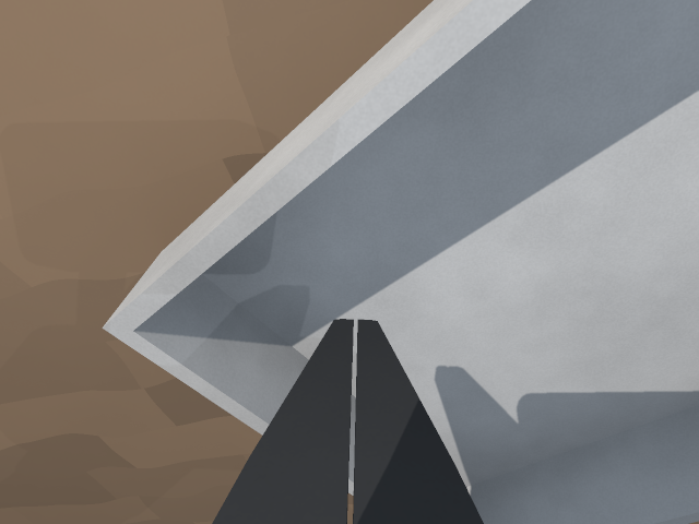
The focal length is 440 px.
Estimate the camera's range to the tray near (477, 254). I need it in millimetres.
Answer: Around 148 millimeters
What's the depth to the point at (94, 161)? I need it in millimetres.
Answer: Around 141 millimeters
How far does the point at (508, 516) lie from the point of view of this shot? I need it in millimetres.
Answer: Around 203 millimeters
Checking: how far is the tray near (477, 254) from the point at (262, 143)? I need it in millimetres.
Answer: Around 79 millimeters
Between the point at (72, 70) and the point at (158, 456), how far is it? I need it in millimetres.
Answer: Around 197 millimeters
